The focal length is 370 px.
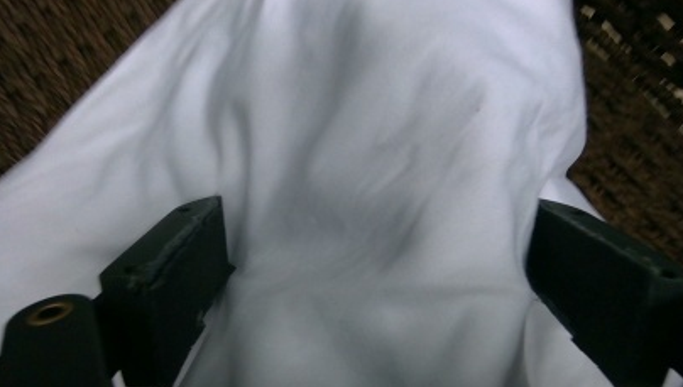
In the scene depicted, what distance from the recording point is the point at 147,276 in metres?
0.062

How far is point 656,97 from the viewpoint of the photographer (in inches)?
5.85

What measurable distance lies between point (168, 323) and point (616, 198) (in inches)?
6.33

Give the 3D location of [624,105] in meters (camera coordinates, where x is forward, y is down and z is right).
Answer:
(0.149, -0.036, 0.116)

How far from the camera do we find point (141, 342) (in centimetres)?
6.2

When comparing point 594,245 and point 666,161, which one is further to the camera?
point 666,161

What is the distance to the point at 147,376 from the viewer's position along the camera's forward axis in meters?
0.063

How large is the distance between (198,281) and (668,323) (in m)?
0.088

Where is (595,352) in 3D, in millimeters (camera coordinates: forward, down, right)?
(72, 31, 50)

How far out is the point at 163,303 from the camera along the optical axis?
64 millimetres

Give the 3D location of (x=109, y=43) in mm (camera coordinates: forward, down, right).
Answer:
(159, -66, -102)

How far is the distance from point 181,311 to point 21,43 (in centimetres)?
16.9

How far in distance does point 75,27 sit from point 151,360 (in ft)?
0.546

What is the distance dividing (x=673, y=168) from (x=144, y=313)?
18.6 cm

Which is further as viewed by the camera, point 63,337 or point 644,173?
point 644,173

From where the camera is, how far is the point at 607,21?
6.05 inches

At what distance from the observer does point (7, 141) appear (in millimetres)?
154

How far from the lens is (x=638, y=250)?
0.067 m

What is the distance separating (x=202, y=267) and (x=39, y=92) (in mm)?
139

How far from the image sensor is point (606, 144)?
5.78 inches

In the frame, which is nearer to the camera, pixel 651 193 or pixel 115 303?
pixel 115 303
